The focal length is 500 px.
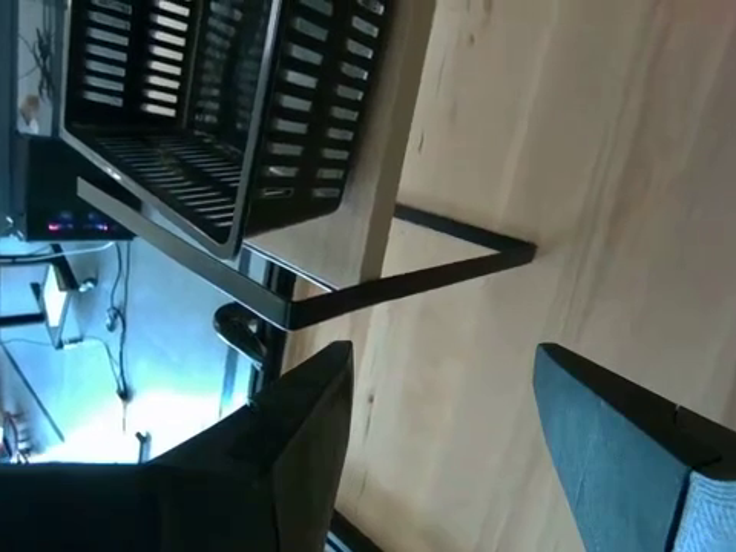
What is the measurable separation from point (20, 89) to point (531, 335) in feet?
10.233

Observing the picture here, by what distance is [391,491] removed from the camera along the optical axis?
0.392 m

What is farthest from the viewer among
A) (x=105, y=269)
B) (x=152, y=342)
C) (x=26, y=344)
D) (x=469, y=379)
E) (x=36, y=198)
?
(x=26, y=344)

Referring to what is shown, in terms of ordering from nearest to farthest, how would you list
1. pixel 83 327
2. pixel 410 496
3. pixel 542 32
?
1. pixel 542 32
2. pixel 410 496
3. pixel 83 327

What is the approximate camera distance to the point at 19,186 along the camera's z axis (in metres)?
2.384

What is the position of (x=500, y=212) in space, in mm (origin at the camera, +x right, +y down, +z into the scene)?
(85, -40, 310)

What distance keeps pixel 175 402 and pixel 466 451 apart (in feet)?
8.132

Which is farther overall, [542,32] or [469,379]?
[469,379]

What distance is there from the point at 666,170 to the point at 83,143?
27.9 cm

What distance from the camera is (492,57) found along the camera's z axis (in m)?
0.307

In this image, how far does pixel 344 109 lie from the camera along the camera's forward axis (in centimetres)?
16.9

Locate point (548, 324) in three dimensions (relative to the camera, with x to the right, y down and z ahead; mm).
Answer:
(109, 29, 292)

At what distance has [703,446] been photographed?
5.9 cm

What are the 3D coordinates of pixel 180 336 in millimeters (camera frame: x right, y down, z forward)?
(-894, 291, 2455)

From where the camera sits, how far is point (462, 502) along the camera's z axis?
1.133 ft

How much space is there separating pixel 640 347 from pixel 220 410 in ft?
7.293

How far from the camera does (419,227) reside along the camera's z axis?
1.159 feet

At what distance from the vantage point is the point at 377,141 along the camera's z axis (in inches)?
7.05

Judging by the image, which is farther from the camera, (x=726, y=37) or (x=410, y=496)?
(x=410, y=496)

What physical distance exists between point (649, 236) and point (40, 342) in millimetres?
4521

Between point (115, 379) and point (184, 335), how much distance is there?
939mm

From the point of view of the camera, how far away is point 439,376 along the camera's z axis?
35.2 cm

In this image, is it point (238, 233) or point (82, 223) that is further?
point (82, 223)
